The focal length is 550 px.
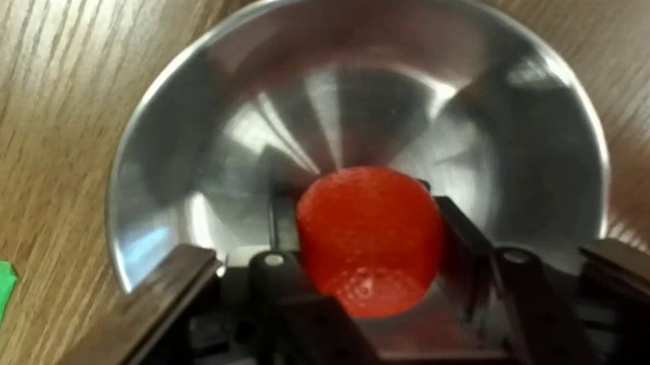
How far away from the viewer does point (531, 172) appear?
0.547ft

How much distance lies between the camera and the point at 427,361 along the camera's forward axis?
0.099 metres

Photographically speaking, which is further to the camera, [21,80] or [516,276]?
[21,80]

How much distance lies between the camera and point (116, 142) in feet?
0.546

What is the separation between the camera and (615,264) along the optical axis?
12.7cm

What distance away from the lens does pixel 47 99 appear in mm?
159

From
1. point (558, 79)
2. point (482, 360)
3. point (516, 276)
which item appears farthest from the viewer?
point (558, 79)

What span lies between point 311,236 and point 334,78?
0.152 ft

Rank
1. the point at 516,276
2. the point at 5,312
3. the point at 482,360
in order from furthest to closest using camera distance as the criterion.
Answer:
the point at 5,312 → the point at 516,276 → the point at 482,360

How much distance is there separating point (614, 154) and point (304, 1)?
11.1 centimetres

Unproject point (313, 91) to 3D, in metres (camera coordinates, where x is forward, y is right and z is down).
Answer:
(0.157, -0.004, -0.026)

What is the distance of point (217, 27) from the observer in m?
0.140

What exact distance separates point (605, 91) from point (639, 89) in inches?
0.40

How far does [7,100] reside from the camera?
0.519 ft

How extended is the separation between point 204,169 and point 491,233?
0.301 feet

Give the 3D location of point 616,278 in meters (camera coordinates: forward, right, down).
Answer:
(0.123, 0.061, 0.020)

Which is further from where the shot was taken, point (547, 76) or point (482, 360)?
point (547, 76)

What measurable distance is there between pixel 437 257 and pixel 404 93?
4.8cm

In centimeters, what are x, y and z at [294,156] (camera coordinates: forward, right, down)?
(16.6, -0.9, -0.8)

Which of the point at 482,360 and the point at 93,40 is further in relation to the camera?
the point at 93,40

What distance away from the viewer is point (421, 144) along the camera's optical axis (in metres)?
0.168

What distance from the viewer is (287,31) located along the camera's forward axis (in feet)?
0.475
